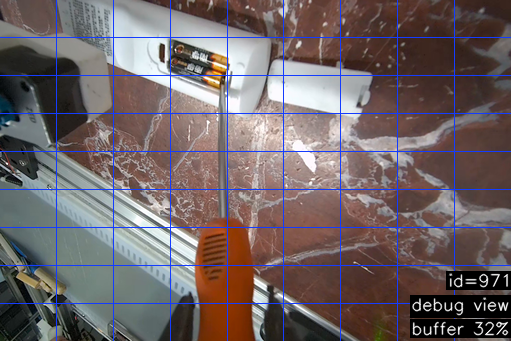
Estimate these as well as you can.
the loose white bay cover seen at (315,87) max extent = 62 millimetres
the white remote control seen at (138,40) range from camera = 177 millimetres
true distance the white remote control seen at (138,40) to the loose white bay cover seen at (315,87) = 128 millimetres
